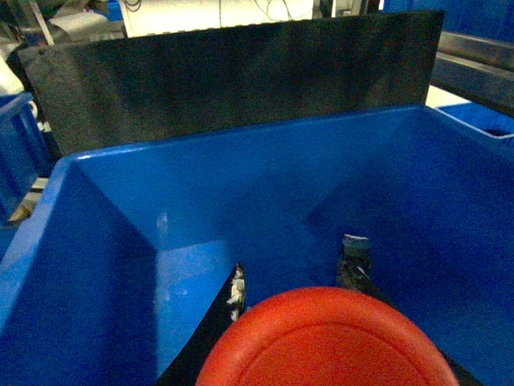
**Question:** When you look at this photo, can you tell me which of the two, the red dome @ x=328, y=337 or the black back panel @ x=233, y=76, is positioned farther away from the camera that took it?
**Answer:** the black back panel

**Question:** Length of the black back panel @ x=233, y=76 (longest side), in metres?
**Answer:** about 0.476 m

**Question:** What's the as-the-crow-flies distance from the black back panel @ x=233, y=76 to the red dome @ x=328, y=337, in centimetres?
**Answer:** about 35.4 cm

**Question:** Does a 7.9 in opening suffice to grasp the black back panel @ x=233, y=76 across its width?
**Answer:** yep

